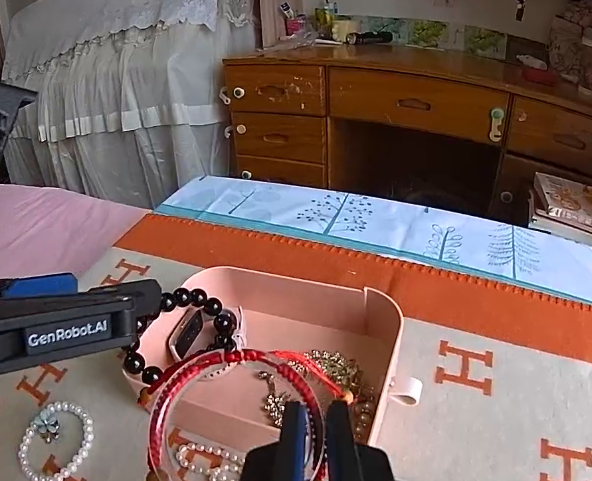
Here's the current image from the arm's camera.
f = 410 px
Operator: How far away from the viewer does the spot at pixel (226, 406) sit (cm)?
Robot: The camera is 27 cm from the spot at pixel (226, 406).
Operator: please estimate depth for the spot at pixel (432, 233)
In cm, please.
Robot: The camera is 44 cm from the spot at pixel (432, 233).
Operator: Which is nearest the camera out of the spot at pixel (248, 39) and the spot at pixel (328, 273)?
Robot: It looks like the spot at pixel (328, 273) is nearer.
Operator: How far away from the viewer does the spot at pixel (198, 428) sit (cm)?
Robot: Roughly 25 cm from the viewpoint.
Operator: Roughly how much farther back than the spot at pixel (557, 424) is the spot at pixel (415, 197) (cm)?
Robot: by 113 cm
